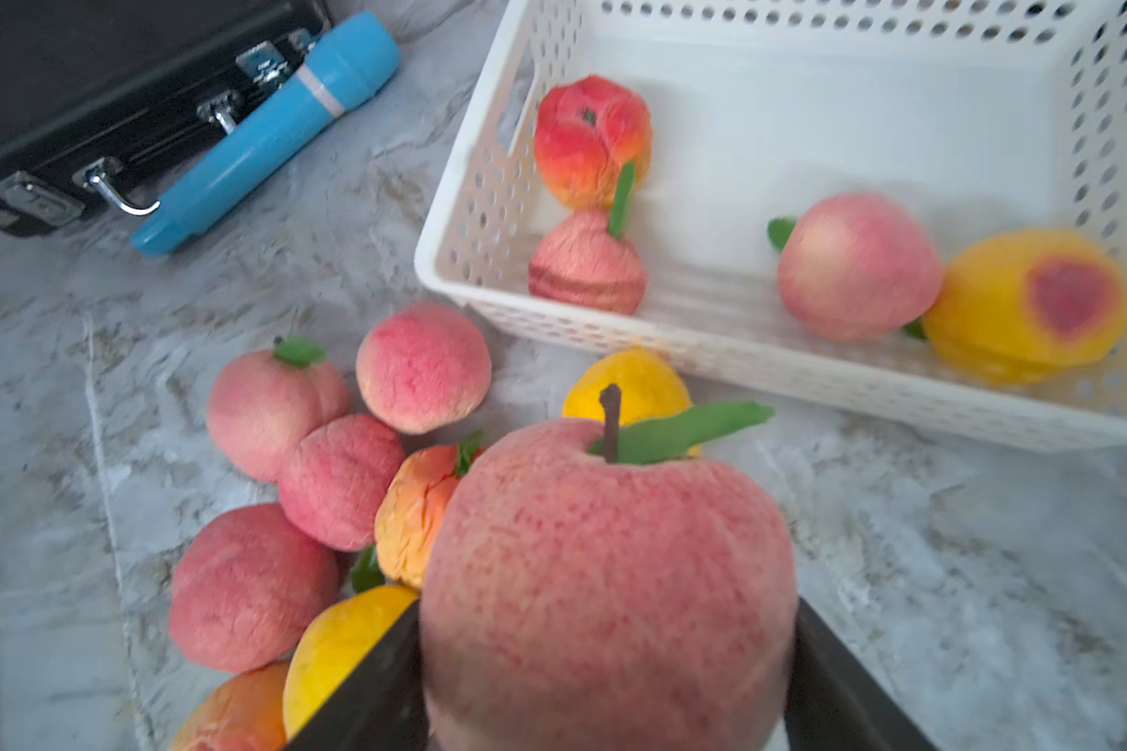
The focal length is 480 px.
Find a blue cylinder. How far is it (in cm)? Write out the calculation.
Pixel: (268, 129)
Opposite edges: (132, 237), (388, 33)
Size in the image = sqrt((388 - 132)^2 + (237 - 33)^2) = 327 px
True size ≈ 23.0 cm
Distance from the camera = focal length * true size / size in the image = 480 * 23.0 / 327 = 33.8 cm
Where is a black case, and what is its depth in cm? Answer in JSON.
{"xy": [88, 56], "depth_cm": 34.4}
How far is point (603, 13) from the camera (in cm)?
34.5
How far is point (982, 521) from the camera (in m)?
0.239
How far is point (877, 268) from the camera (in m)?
0.214
